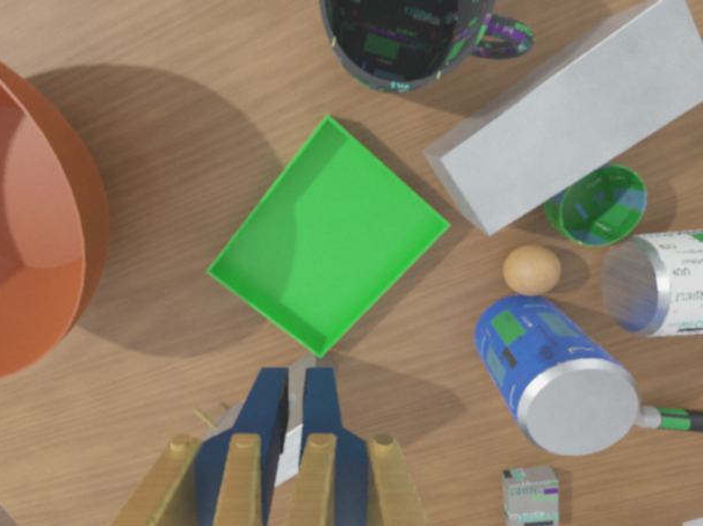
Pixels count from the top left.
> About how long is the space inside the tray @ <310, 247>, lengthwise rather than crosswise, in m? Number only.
0.150
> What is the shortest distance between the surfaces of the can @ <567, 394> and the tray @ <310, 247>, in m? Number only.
0.080
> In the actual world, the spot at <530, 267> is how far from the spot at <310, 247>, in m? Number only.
0.169
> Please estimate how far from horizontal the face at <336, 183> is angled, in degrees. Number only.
0
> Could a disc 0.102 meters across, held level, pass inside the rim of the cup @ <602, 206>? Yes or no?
No
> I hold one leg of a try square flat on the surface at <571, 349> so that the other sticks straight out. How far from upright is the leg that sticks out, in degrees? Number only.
90
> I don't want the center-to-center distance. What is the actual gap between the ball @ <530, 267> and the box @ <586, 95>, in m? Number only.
0.042
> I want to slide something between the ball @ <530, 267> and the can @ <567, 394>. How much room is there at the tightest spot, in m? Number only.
0.007
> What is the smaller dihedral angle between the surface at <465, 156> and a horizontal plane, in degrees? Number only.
0
